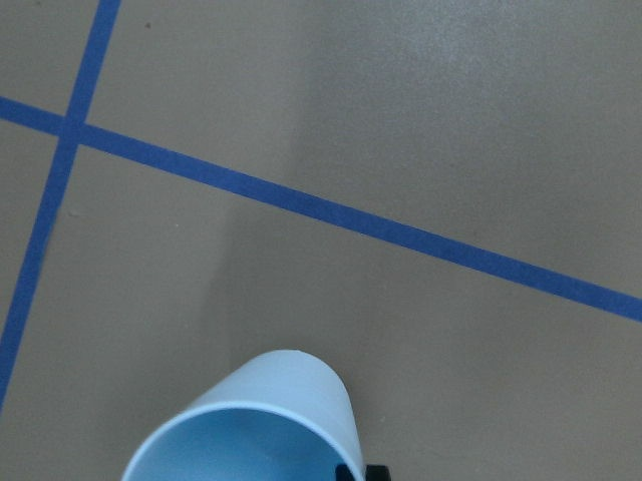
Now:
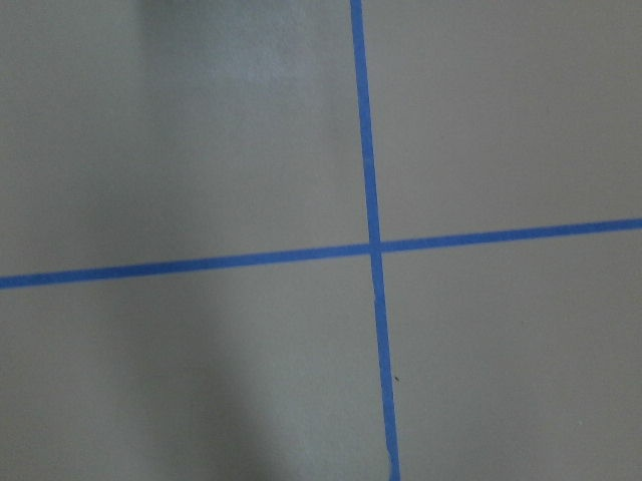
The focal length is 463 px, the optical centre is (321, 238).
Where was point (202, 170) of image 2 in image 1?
out of view
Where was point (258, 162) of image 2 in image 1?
out of view
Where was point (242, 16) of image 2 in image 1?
out of view
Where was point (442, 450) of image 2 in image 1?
out of view
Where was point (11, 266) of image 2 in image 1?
[351, 189]
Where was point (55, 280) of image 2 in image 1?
[405, 234]
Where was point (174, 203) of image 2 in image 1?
[624, 188]
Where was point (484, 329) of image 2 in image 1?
out of view
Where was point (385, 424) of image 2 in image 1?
out of view
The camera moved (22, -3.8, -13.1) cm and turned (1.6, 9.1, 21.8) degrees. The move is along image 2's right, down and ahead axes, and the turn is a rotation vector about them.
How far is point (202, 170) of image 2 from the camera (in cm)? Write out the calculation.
Match in image 1: out of view, so can't triangulate
Depth ≈ 39.0 cm
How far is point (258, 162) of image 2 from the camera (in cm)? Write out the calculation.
Match in image 1: out of view, so can't triangulate
Depth ≈ 39.5 cm
